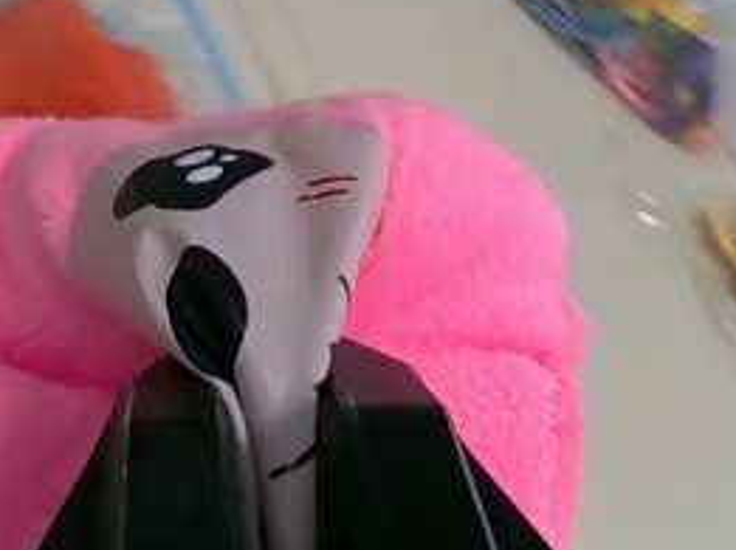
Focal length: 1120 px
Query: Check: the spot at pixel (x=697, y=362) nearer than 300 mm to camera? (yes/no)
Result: No.
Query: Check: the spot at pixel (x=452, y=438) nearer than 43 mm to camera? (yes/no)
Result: No.
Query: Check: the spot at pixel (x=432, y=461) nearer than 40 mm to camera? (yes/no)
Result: No.
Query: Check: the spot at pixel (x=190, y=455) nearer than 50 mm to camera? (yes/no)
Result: No.
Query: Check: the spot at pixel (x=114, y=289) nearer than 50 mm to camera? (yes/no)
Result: No.
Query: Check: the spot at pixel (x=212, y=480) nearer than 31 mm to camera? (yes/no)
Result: No.
